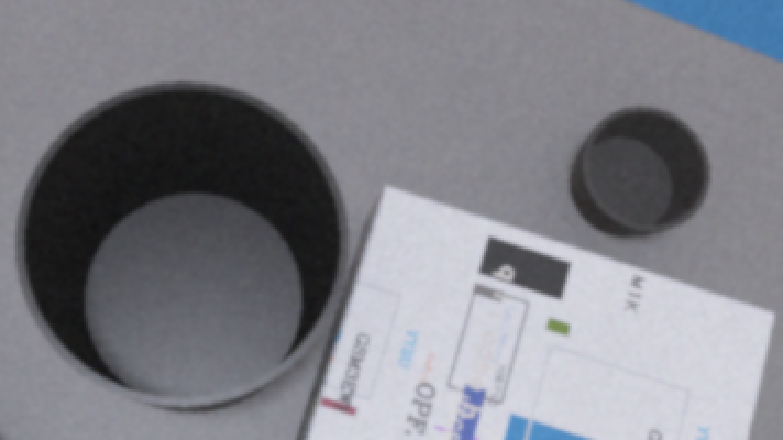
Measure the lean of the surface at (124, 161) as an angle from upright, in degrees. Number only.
2
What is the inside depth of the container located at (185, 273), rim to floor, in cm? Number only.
8
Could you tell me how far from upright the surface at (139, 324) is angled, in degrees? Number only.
90
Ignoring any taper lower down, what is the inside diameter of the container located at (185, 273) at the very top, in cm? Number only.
7
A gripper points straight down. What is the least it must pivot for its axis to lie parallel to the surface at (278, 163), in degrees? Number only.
2
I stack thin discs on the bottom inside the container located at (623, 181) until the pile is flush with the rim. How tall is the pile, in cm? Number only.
2
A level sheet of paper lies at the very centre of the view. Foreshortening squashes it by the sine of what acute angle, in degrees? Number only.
74
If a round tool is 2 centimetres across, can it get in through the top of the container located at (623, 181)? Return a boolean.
True
